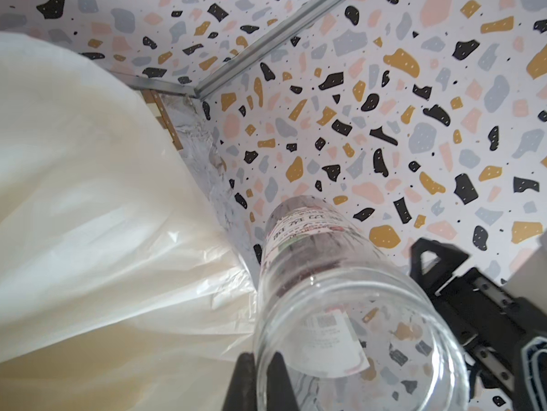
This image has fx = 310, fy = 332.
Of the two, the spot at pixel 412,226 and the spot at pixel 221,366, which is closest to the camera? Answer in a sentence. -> Between the spot at pixel 412,226 and the spot at pixel 221,366, the one more in the foreground is the spot at pixel 221,366.
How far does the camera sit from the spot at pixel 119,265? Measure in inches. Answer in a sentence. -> Relative to the camera, the spot at pixel 119,265 sits at a depth of 8.1 inches.
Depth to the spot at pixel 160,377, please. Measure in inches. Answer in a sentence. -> The range from the camera to the spot at pixel 160,377 is 9.2 inches.
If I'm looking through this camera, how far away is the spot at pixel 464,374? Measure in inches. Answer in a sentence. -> The spot at pixel 464,374 lies at roughly 3.8 inches from the camera.
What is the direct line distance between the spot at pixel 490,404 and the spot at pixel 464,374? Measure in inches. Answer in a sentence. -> The distance separating the spot at pixel 490,404 and the spot at pixel 464,374 is roughly 29.6 inches.
